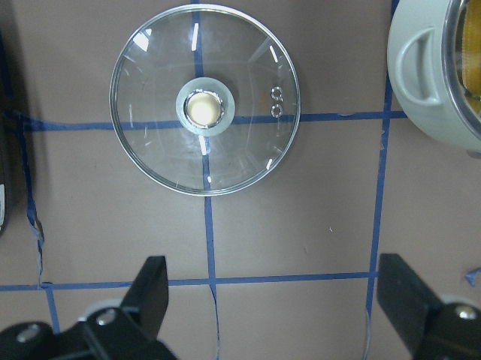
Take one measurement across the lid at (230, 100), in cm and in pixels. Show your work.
Real size ≈ 23.5 cm
Endpoints: (110, 100), (299, 100)
Size in the image = 299 - 110 = 189 px
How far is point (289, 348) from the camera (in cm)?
55.8
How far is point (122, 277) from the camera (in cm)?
51.2
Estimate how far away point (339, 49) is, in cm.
43.5
